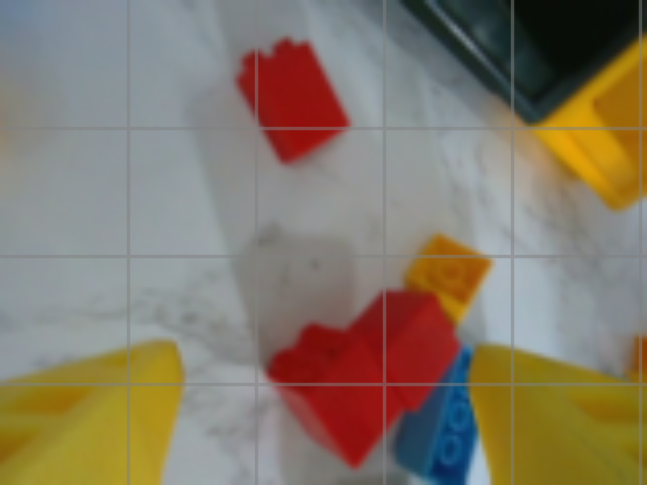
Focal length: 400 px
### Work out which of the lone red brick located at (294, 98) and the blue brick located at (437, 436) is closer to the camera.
the lone red brick

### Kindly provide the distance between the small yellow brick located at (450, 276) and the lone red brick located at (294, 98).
approx. 0.113m

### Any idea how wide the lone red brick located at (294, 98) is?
approx. 0.033m

